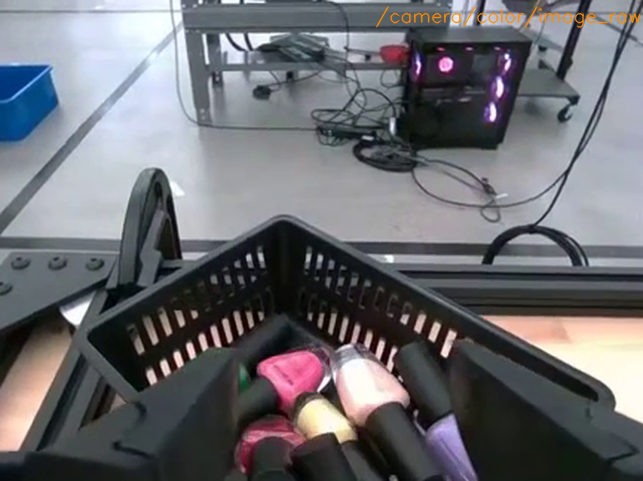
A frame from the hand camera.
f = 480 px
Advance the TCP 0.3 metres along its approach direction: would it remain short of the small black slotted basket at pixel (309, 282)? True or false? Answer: False.
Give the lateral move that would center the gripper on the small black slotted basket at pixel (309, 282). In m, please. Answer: Left: 0.005 metres.
